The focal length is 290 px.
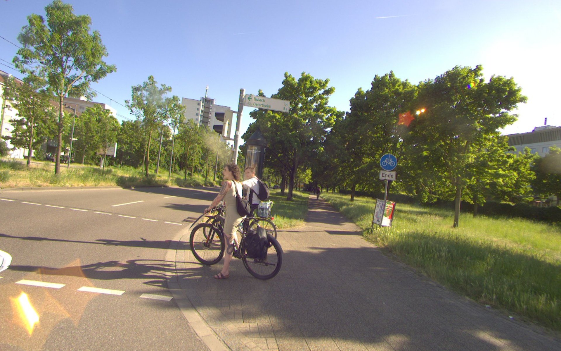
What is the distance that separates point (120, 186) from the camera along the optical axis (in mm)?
18149

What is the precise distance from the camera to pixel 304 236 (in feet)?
28.8

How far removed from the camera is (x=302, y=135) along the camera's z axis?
23832mm

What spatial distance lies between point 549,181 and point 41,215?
4449 centimetres

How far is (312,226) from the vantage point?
10.9m

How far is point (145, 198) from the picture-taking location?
15120 mm

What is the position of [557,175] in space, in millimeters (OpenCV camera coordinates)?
(31541, -896, 32999)

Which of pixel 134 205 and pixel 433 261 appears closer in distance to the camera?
pixel 433 261

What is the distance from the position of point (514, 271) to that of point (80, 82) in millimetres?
19139

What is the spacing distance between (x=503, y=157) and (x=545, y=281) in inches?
502

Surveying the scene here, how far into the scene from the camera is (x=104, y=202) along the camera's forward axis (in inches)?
441

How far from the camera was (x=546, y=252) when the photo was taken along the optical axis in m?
11.1

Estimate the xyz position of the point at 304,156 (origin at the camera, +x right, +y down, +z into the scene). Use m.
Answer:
(1.95, -2.27, 25.26)

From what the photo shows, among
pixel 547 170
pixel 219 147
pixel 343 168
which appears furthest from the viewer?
pixel 219 147

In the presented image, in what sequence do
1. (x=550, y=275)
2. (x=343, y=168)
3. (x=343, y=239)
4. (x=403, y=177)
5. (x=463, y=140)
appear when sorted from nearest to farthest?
(x=550, y=275) < (x=343, y=239) < (x=463, y=140) < (x=403, y=177) < (x=343, y=168)

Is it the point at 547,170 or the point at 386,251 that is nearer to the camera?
the point at 386,251

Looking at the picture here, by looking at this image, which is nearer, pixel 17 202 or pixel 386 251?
pixel 386 251

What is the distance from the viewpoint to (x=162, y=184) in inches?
1003

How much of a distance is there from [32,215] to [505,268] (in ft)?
36.3

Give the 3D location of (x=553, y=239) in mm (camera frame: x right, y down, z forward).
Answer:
(15588, 3073, 16530)

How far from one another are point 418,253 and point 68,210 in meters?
9.86

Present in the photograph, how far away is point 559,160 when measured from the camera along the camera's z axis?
109 ft

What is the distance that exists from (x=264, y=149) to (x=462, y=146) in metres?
12.6
